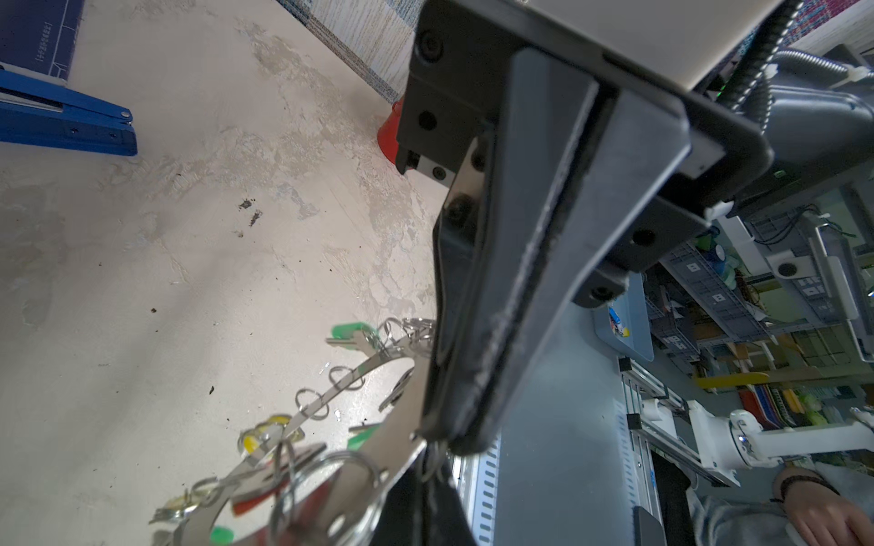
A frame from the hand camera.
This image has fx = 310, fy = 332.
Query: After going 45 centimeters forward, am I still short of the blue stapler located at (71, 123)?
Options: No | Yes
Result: No
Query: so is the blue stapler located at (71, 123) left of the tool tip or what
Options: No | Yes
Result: Yes
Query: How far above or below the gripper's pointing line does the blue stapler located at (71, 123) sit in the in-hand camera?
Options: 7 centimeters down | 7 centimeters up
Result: 7 centimeters up
